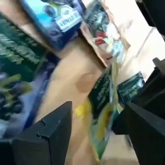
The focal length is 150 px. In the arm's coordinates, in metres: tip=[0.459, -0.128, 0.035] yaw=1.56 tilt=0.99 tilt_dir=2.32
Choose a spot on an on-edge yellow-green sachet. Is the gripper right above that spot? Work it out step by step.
On-edge yellow-green sachet: pixel (101, 107)
Spot straight below the gripper: (80, 111)
Offset right in the image ≈ 0.018 m
Offset up in the image ≈ 0.004 m
Image right, in the arm's axes = (cos(yaw), sin(yaw)) = (cos(1.56), sin(1.56)) = (0.011, 1.000)
Image up, in the arm's axes = (-sin(yaw), cos(yaw)) = (-1.000, 0.011)
Move = offset right × image right + offset up × image up = 0.018 × (0.011, 1.000) + 0.004 × (-1.000, 0.011) = (-0.004, 0.018) m
Goal = tip + move = (0.459, -0.128) + (-0.004, 0.018) = (0.455, -0.110) m
Distance to move = √((-0.004)² + 0.018²) = 0.018 m
Lined up (within 0.02 m)? 0.018 < 0.02, so yes
